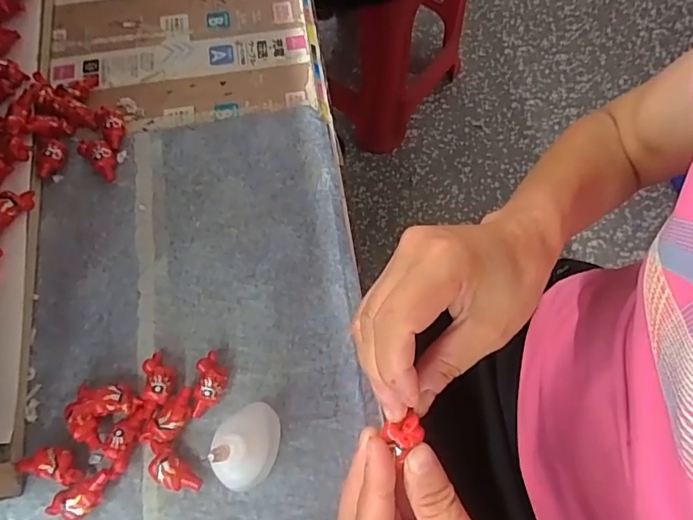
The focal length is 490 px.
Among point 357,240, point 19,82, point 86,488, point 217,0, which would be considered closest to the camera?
point 86,488

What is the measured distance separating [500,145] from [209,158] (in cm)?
95.9

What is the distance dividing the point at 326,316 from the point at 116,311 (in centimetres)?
14.2

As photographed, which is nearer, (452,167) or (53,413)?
(53,413)

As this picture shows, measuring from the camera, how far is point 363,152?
3.819ft

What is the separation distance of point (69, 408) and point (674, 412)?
33.2cm

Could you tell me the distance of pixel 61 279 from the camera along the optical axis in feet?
1.124

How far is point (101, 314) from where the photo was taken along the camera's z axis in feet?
1.101

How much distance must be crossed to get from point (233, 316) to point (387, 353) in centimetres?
14.6

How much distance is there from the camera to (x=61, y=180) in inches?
14.50

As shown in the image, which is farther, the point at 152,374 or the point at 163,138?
the point at 163,138

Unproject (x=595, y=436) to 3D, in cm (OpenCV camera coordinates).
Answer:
(16.5, 11.7, 33.1)

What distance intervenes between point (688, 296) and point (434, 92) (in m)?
1.058

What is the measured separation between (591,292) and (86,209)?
16.15 inches

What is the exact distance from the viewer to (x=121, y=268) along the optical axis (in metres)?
0.345

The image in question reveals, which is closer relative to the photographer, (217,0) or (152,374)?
(152,374)

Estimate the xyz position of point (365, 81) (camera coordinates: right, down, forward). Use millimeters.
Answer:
(42, -399, 1087)

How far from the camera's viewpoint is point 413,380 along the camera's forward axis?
0.223 meters

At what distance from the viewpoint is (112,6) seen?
0.421m

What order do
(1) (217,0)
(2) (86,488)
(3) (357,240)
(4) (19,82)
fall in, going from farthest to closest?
(3) (357,240) → (1) (217,0) → (4) (19,82) → (2) (86,488)

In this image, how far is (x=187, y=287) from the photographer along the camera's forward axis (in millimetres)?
340

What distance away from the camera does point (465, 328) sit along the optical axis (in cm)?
25.2

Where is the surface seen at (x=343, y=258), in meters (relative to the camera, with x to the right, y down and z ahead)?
(-0.002, -0.001, 0.349)
